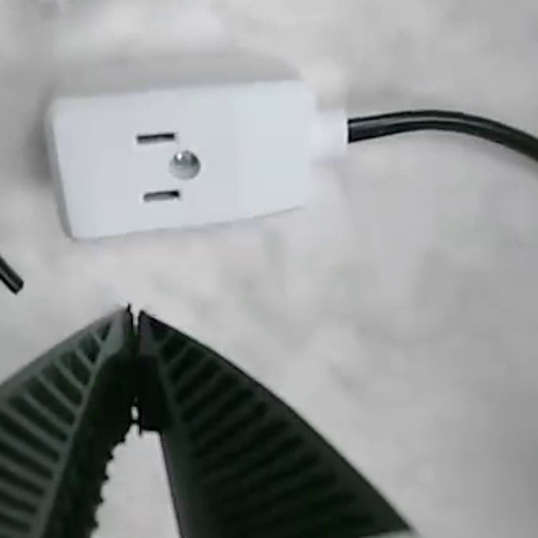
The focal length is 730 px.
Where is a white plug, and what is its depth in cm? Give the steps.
Pixel: (187, 151)
Opposite edges: (52, 162), (344, 122)
Size in pixels = √((344 − 52)² + (162 − 122)²) = 295 px
Physical size ≈ 5.7 cm
Distance from the camera = focal length × physical size / size in pixels = 730 × 5.7 / 295 = 14.1 cm
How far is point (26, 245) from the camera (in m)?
0.166
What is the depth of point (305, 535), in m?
0.081
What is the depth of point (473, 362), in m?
0.183
